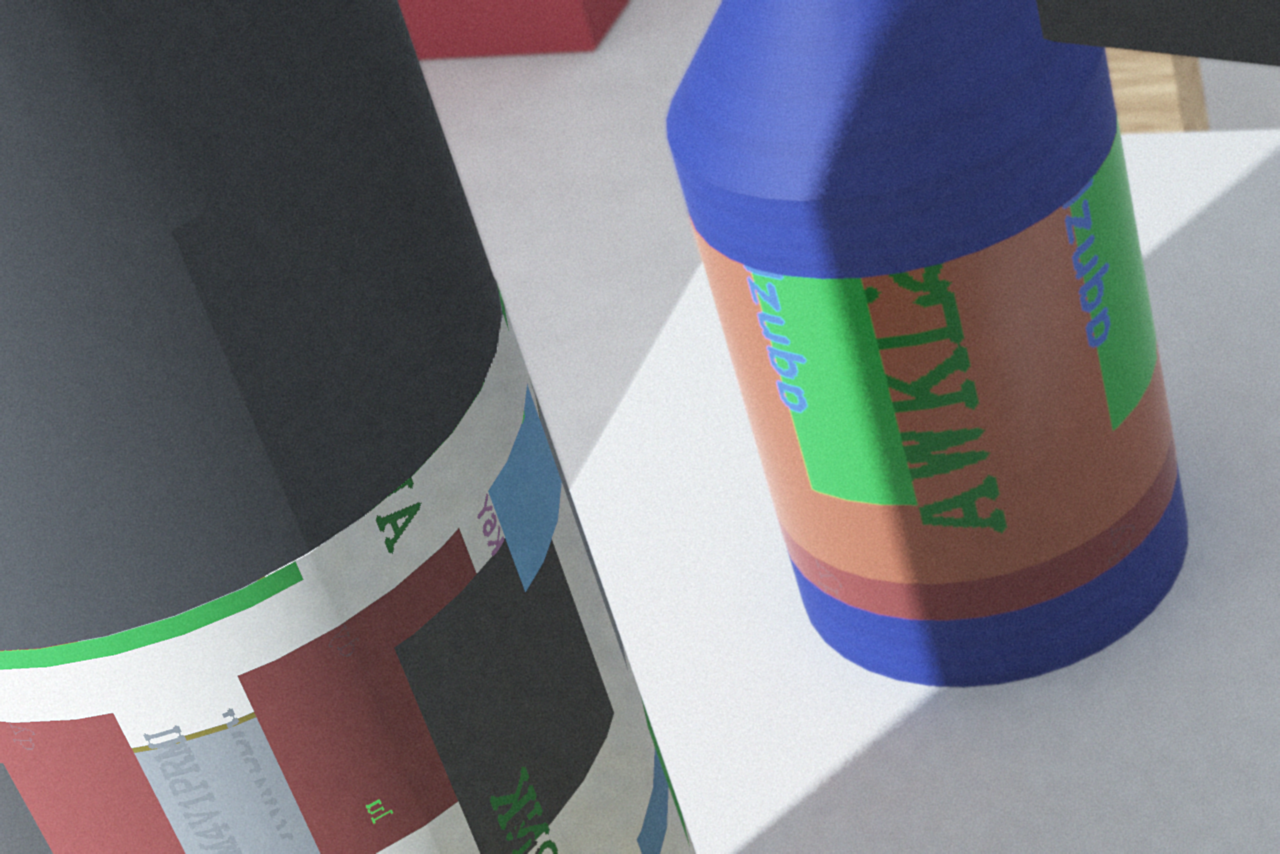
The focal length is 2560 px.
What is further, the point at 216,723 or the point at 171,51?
the point at 216,723

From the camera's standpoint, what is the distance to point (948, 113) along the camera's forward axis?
36.5 cm

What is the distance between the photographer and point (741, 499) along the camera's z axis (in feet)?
1.566

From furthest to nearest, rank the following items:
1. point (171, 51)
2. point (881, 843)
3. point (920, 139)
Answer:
point (881, 843) > point (920, 139) > point (171, 51)

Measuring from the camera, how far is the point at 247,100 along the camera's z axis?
22.0cm

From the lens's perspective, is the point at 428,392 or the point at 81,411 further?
the point at 428,392

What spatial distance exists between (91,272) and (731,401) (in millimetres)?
296

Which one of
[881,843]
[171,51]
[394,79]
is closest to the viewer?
[171,51]

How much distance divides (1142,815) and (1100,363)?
6.9cm

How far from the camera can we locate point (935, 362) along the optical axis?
15.04 inches

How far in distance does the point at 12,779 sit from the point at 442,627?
44mm

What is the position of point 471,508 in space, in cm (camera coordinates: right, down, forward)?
(-1.6, 0.8, 25.0)

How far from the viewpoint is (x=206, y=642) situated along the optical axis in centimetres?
23.6

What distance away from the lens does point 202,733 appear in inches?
9.53

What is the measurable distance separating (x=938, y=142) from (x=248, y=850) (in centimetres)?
16.2

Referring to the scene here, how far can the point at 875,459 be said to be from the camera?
0.396m

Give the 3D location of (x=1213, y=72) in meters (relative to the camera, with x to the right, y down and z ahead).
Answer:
(0.423, -0.262, 1.887)

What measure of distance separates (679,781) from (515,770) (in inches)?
6.32

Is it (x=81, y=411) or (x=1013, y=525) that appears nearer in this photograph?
(x=81, y=411)

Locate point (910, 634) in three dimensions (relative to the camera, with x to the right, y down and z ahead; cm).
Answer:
(4.4, 3.4, 41.7)

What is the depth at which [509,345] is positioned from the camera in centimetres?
26.2

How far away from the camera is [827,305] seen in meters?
0.380
